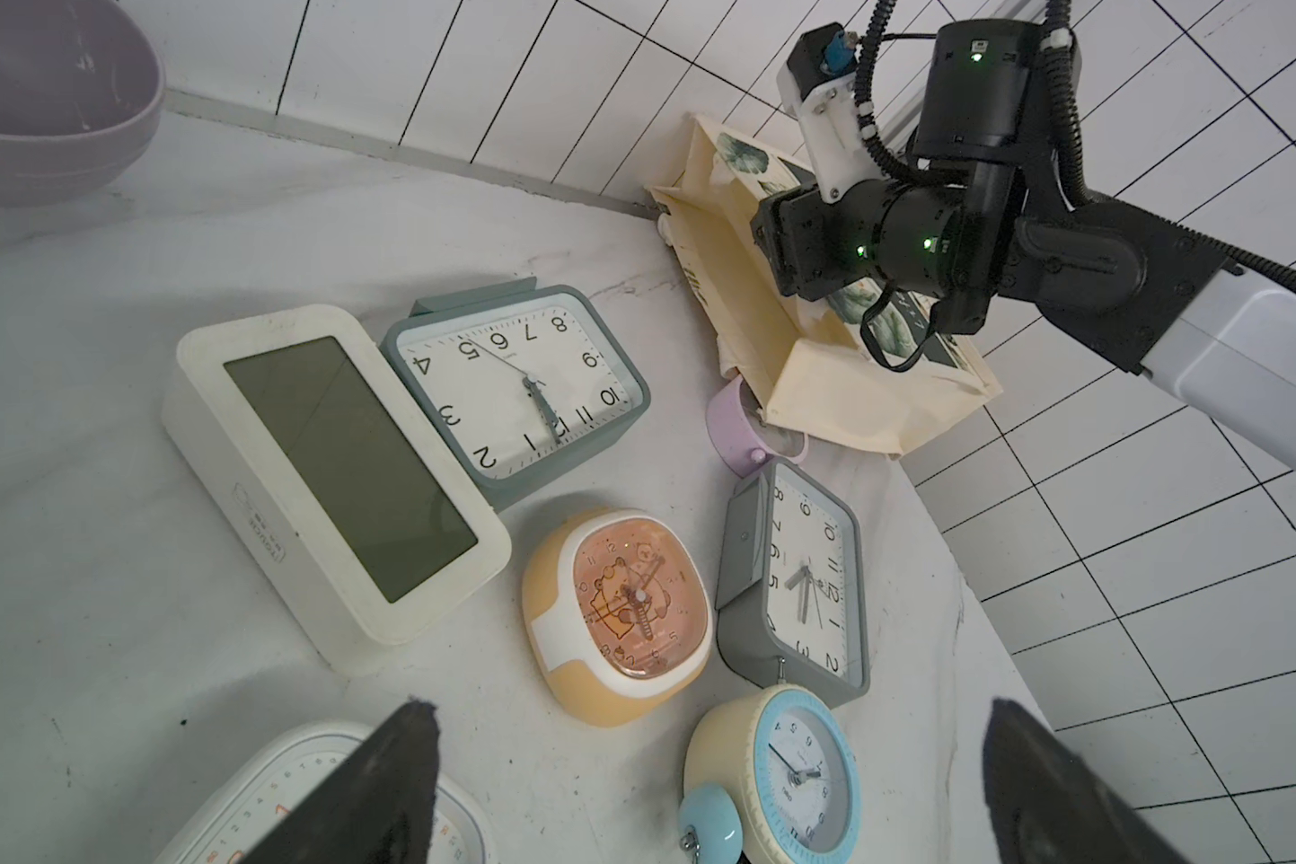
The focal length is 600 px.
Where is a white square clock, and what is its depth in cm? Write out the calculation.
Pixel: (363, 519)
Edges: (222, 323), (434, 620)
Apparent span = √((434 - 222)² + (620 - 323)²) = 365 px
Physical span ≈ 13.8 cm
Distance from the camera = focal length · physical span / apparent span = 600 · 13.8 / 365 = 22.7 cm
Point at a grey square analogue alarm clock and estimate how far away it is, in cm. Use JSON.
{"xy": [794, 631], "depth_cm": 38.3}
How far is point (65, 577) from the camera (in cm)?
20.7
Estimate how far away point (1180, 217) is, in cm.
57.5
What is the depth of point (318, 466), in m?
0.236
